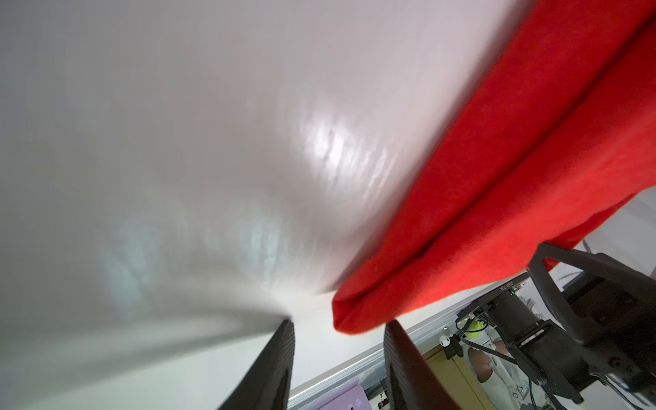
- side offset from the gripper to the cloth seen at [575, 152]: Right: 59 mm.
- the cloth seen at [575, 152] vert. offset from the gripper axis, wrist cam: Up: 73 mm.
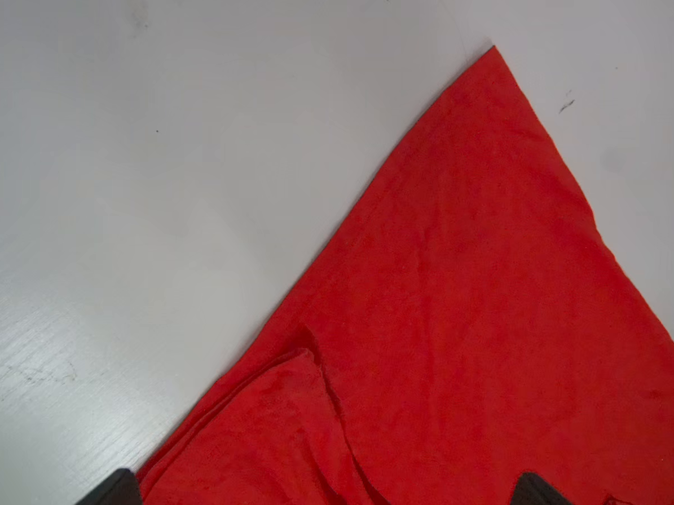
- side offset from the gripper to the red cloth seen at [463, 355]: Right: 111 mm.
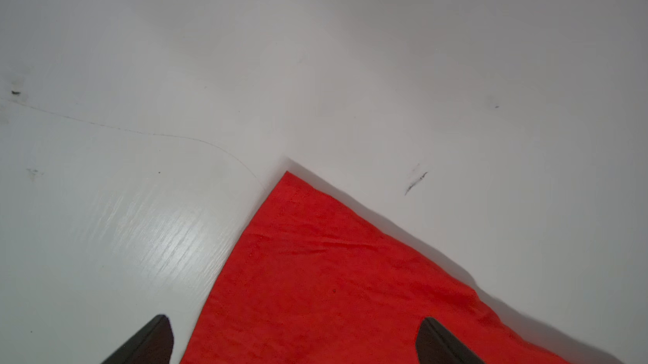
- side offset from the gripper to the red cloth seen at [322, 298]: Right: 25 mm.
